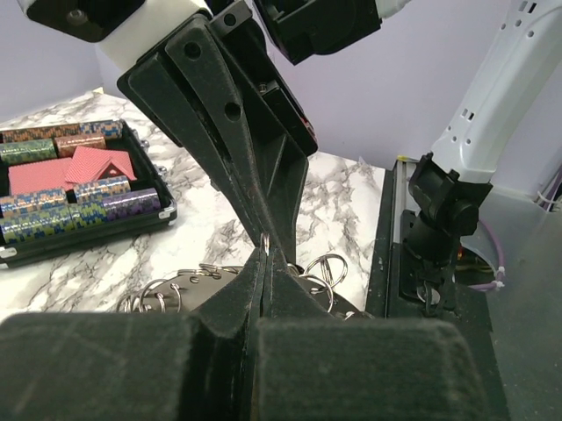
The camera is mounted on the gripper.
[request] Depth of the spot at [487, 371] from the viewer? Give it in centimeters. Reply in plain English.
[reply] The camera is 36.5 cm from the spot at [487, 371].
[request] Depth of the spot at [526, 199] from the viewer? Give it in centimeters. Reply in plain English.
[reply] The camera is 68.5 cm from the spot at [526, 199].
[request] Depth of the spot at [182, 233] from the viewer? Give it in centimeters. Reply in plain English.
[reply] The camera is 46.9 cm from the spot at [182, 233].
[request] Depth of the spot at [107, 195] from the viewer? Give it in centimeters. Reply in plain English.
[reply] The camera is 44.8 cm from the spot at [107, 195].
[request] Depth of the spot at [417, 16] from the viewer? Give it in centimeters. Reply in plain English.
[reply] The camera is 58.7 cm from the spot at [417, 16].
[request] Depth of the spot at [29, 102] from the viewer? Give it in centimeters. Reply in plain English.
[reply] The camera is 68.4 cm from the spot at [29, 102].
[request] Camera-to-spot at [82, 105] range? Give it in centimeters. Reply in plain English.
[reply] Around 74.5 cm.
